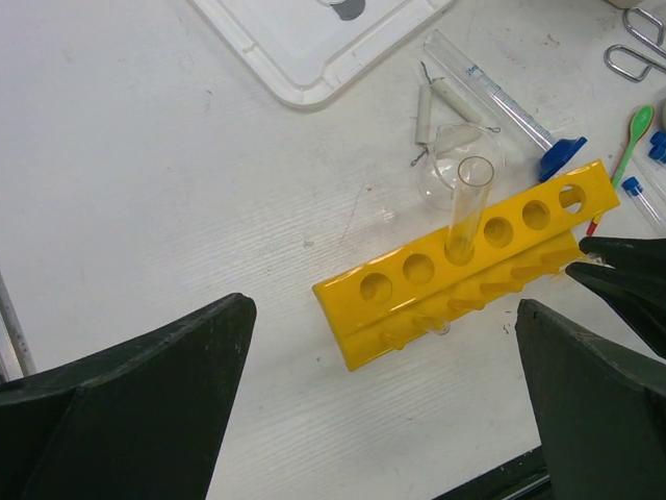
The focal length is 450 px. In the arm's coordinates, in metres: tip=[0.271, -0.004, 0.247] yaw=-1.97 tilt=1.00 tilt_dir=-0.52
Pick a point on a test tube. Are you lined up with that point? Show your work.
Test tube: pixel (457, 252)
Where the gripper would land, going straight down: (351, 304)
Offset right in the picture ≈ 0.072 m
Offset up in the picture ≈ 0.036 m
Picture right, in the arm's axes = (cos(yaw), sin(yaw)) = (cos(-1.97), sin(-1.97)) = (-0.389, -0.921)
Picture up, in the arm's axes = (-sin(yaw), cos(yaw)) = (0.921, -0.389)
Move = offset right * picture right + offset up * picture up = 0.072 * (-0.389, -0.921) + 0.036 * (0.921, -0.389) = (0.005, -0.080) m
Target = tip + move = (0.271, -0.004) + (0.005, -0.080) = (0.276, -0.084) m
Length of the move = sqrt(0.005^2 + (-0.080)^2) = 0.080 m
Lined up (within 0.02 m)? 0.080 >= 0.02, so no
